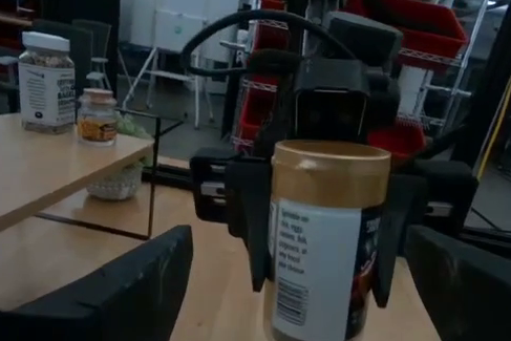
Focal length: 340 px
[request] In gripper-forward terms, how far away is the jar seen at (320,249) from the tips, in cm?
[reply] Close to 4.3 centimeters.
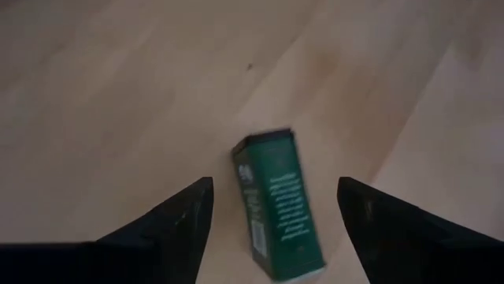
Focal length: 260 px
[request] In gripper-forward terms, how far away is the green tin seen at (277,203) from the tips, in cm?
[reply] Close to 2.3 centimeters.
